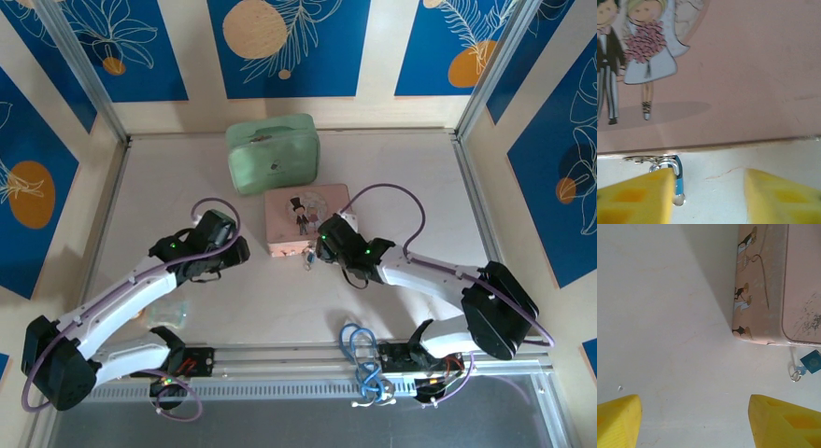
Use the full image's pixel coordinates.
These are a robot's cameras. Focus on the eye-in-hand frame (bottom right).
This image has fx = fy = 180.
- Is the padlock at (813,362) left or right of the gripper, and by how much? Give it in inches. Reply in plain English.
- The left/right gap between the gripper fingers and the padlock at (813,362) measures 6.4 in right.
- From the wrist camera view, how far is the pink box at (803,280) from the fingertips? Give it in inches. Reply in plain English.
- The pink box at (803,280) sits 5.4 in from the gripper's fingertips.
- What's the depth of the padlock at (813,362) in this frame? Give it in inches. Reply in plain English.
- The padlock at (813,362) is at a depth of 9.6 in.
